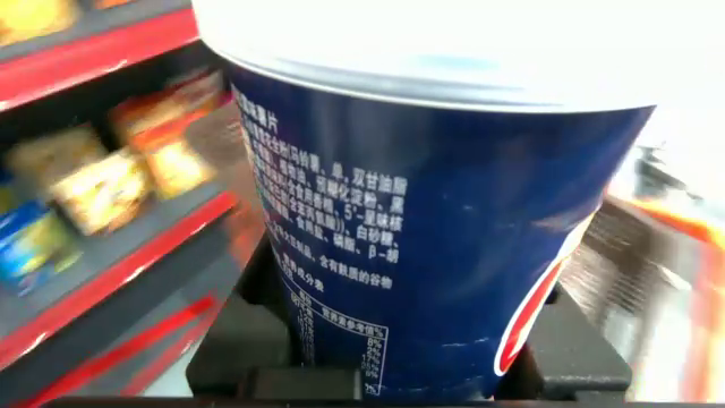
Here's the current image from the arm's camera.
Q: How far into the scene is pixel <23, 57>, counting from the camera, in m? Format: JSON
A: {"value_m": 0.377}
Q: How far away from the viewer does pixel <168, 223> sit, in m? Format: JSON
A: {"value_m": 0.743}
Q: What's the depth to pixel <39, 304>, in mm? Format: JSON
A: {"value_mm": 616}
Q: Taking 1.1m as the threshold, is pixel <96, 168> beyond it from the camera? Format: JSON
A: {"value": false}
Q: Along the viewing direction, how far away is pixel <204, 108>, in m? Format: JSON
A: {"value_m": 0.713}
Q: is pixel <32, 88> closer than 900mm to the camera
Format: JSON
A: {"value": true}
